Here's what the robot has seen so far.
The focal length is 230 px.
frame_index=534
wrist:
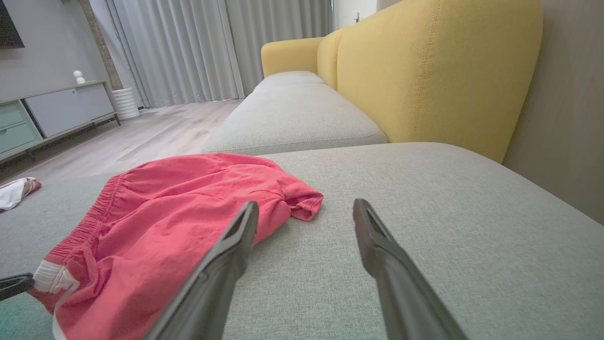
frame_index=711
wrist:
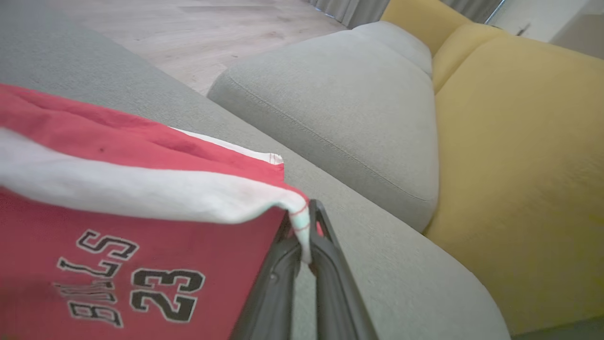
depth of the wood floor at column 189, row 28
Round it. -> 128 centimeters
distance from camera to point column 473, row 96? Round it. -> 74 centimeters
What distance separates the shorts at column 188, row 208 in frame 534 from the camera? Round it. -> 23 centimeters
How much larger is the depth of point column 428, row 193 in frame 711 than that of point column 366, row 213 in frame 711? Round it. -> 17 centimeters
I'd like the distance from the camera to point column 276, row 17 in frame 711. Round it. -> 202 centimeters
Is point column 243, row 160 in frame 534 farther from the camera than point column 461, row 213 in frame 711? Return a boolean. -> False
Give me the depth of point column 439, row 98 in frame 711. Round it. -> 109 centimeters
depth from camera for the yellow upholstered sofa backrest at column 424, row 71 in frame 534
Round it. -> 54 centimeters
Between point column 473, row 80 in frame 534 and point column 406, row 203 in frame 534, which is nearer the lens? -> Point column 406, row 203 in frame 534
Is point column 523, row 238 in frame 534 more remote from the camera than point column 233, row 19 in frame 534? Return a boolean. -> False
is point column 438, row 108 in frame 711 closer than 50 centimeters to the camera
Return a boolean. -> False
